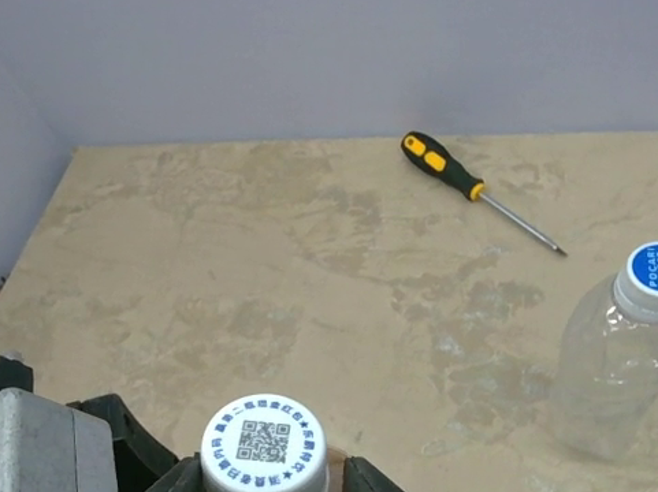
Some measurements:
Q1. Robot, how far are your fingertips from the white cap @ column 261, row 447?
A1. 0.6 inches

Q2. How deep is the bottle @ column 632, row 338 relative to the fingertips, in the gripper's pointing direction?
A2. 4.9 inches

Q3. In this picture, the bottle @ column 632, row 338 is left of the gripper or right?
A3. right

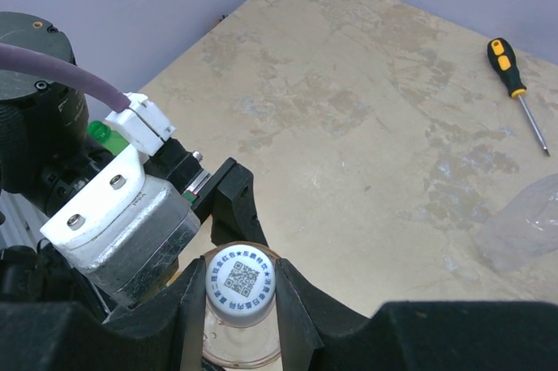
Q4. Robot, how far are your fingertips from the bottle @ column 538, row 225?
A4. 11.7 inches

